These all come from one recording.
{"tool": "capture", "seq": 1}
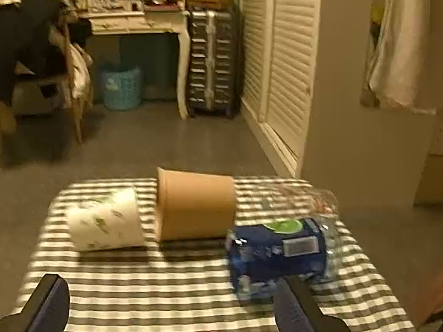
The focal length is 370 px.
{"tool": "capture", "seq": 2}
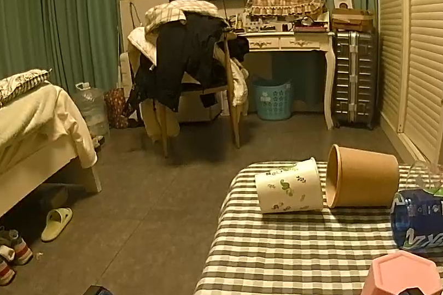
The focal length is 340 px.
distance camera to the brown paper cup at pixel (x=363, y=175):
421 mm.
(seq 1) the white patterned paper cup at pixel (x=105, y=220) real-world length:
82 mm.
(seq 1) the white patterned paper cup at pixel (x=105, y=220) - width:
56 mm.
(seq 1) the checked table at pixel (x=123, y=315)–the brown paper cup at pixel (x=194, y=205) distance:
143 mm.
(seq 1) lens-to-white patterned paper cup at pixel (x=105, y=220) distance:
397 mm.
